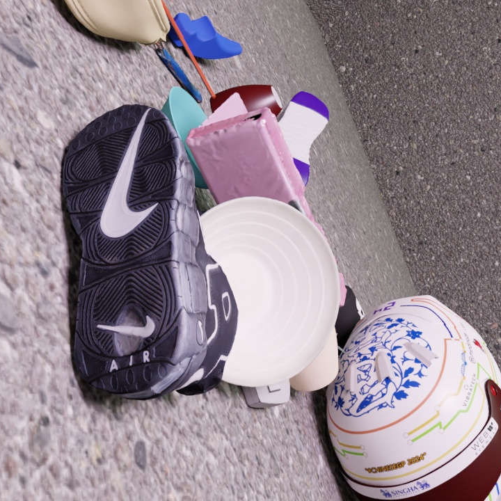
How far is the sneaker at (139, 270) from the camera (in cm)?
50.7
